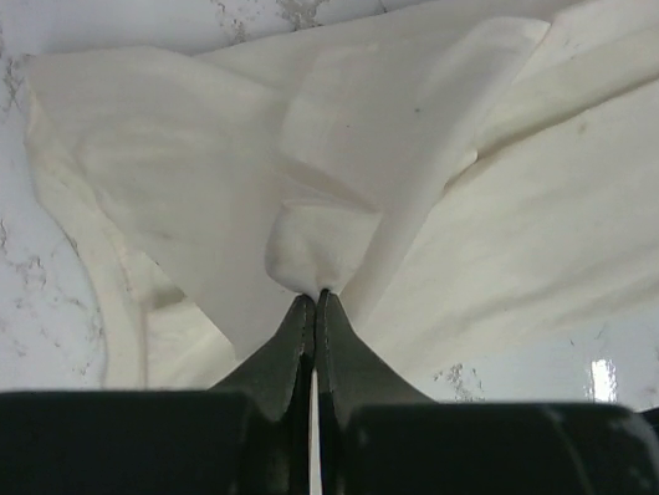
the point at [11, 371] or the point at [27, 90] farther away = The point at [11, 371]
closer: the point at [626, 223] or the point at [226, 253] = The point at [226, 253]
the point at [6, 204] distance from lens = 282 millimetres
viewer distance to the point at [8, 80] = 264 millimetres
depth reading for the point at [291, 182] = 271 millimetres
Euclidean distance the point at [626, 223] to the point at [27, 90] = 385 millimetres
